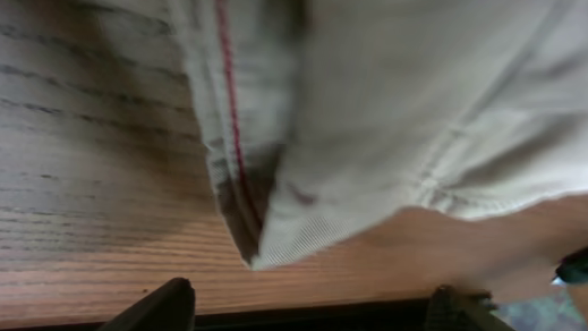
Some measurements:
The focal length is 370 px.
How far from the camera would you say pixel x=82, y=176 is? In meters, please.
~0.083 meters

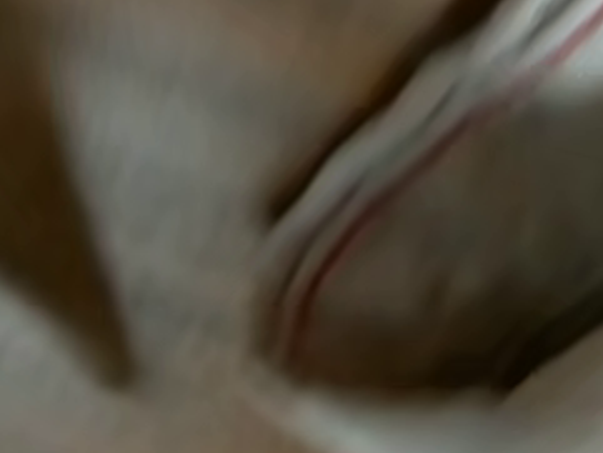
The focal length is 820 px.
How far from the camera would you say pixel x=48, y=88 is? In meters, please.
~0.081 meters

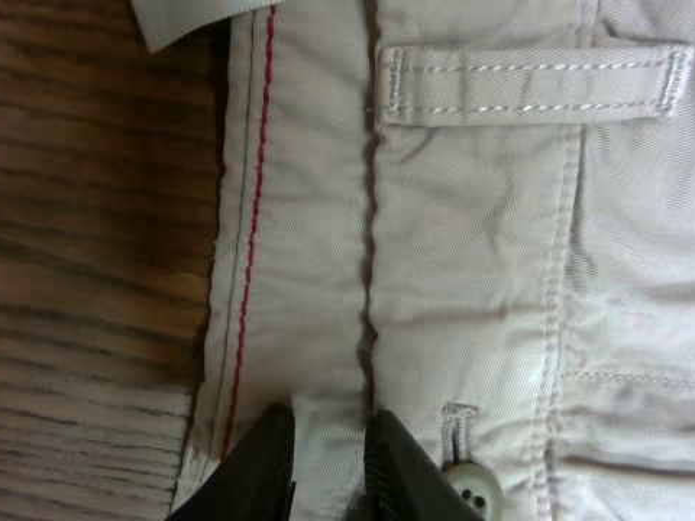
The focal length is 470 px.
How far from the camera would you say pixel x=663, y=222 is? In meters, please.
~0.098 meters

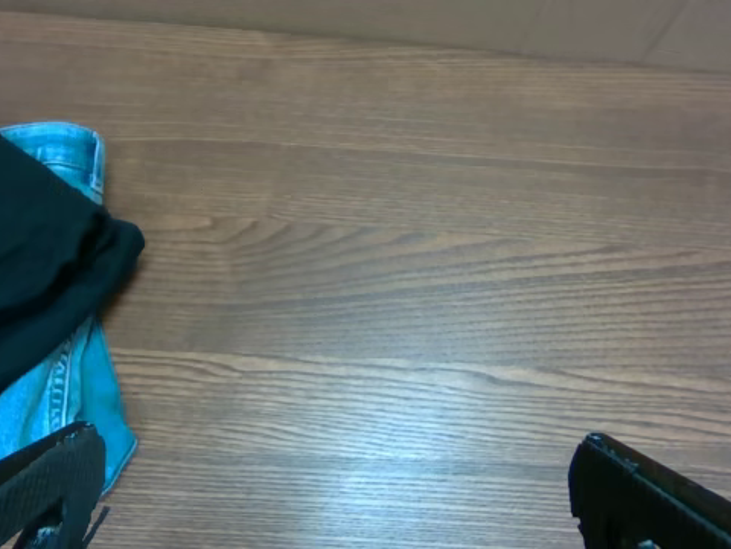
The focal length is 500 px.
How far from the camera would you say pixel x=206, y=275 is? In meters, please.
~0.398 meters

